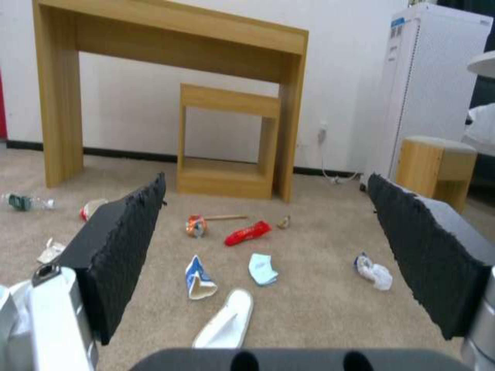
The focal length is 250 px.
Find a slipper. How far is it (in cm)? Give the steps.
Position in the image: (224, 331)
Endpoints: (214, 315), (243, 337)
Span in pixels = sqrt((243 - 214)^2 + (337 - 315)^2) = 36 px
Physical span: about 9.3 cm
Distance = focal length * physical span / span in pixels = 250 * 9.3 / 36 = 64.6 cm
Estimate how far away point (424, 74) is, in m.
1.618
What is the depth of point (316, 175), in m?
2.259
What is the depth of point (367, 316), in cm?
79.7
